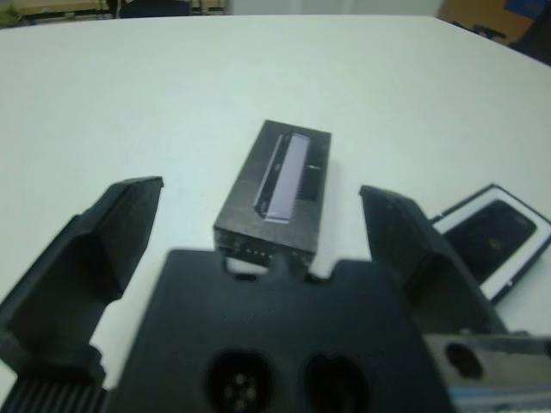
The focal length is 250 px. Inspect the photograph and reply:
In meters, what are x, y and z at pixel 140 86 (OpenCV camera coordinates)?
(-0.132, -0.132, 0.274)

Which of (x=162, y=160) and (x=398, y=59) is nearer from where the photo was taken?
(x=162, y=160)

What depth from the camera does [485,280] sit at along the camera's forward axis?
0.420ft

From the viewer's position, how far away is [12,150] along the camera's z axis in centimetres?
19.5

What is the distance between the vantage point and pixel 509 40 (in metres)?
1.468

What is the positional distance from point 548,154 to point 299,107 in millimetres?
279

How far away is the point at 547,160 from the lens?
25.6cm

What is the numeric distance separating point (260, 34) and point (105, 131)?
1.071ft

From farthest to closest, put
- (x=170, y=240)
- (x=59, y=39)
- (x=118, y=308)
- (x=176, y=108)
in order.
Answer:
(x=59, y=39) > (x=176, y=108) > (x=170, y=240) > (x=118, y=308)

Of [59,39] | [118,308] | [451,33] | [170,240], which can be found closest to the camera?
[118,308]

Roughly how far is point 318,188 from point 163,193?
107 mm

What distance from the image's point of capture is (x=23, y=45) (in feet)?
1.063

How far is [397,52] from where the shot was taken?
1.413 feet

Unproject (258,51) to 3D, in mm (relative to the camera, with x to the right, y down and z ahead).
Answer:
(-6, -231, 372)

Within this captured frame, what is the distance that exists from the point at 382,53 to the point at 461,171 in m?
0.293

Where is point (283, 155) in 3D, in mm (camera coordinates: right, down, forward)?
(14, -35, 170)

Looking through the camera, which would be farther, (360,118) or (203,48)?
(203,48)

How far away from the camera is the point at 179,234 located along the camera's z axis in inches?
6.24

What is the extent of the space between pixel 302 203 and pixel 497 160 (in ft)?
0.773

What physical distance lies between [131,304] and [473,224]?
20.0 cm

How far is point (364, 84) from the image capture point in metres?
0.327

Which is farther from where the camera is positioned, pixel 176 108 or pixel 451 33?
pixel 451 33

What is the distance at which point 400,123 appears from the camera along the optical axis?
271 mm
